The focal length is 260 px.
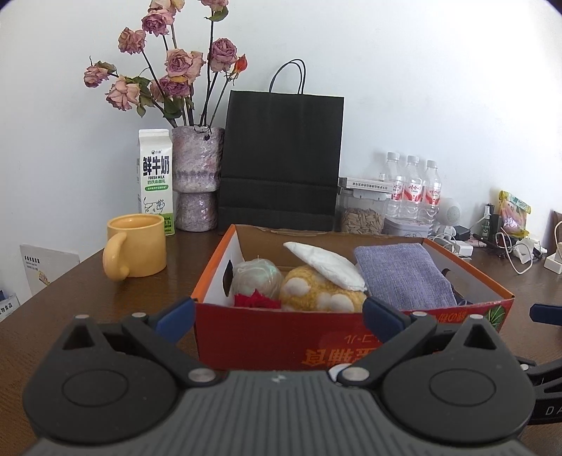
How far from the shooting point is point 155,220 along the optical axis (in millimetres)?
394

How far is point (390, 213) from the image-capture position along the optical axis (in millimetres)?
621

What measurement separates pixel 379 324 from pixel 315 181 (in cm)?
46.3

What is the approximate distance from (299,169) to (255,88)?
0.850ft

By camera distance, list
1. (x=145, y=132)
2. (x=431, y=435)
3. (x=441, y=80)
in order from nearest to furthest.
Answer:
(x=431, y=435) → (x=145, y=132) → (x=441, y=80)

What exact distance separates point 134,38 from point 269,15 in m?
0.364

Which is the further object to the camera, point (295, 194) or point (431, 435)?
point (295, 194)

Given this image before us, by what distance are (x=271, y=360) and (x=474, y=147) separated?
0.832 m

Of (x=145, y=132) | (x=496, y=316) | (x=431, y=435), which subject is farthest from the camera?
(x=145, y=132)

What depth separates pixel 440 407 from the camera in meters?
0.040

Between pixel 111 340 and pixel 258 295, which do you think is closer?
pixel 111 340

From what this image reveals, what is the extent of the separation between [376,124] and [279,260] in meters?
0.464

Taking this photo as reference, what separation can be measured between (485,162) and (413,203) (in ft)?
1.138

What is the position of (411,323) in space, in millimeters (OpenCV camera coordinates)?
(52, 35, 90)

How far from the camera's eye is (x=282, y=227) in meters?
0.572

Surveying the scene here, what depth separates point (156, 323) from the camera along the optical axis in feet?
0.305

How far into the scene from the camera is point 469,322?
0.074 m

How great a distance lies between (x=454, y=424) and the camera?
34 millimetres

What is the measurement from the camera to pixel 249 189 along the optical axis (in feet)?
1.823

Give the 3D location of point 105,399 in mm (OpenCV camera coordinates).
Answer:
(-40, 38, 41)

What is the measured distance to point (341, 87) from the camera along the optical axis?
0.589m

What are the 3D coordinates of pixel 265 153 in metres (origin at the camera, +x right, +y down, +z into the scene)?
(-0.030, -0.170, 0.537)

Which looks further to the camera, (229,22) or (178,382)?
(229,22)
